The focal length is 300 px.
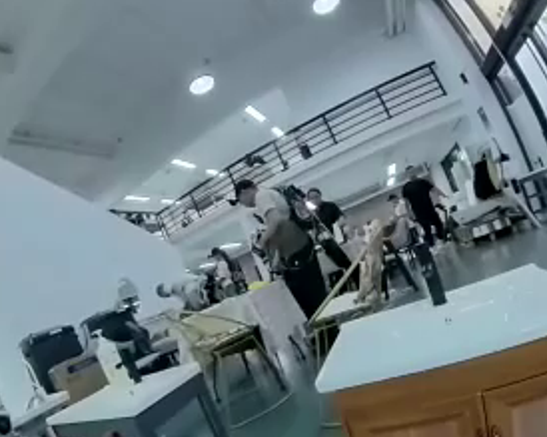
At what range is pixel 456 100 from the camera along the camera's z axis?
5.402 metres

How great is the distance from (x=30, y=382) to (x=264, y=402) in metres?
2.303

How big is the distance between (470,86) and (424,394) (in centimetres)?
613.0

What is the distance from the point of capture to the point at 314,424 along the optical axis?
47.49 inches

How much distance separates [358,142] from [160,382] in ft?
19.579

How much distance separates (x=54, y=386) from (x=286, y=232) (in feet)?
8.109

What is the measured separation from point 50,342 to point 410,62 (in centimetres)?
742.4

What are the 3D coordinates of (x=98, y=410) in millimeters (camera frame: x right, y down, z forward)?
(-680, 707, 880)

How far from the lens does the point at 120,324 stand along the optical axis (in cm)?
280.5

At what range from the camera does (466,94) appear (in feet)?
16.744

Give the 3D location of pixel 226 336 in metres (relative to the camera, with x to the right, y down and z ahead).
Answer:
(-0.258, 0.645, 1.559)

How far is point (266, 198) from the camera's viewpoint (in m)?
2.363

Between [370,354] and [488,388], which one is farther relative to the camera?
[370,354]

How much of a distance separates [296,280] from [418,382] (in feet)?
6.159

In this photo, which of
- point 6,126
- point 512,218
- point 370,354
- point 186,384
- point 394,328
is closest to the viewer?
point 370,354

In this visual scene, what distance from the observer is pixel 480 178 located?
4687mm

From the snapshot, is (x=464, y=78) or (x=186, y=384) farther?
(x=464, y=78)

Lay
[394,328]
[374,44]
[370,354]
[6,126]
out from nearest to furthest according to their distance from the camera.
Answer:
[370,354] < [394,328] < [6,126] < [374,44]

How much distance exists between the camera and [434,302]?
2.545ft

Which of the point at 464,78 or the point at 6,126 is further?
the point at 464,78

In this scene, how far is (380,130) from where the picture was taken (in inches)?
235.98

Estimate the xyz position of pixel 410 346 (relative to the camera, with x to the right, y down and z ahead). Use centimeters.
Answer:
(30.4, 26.0, 58.7)

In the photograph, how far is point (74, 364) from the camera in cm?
216.4
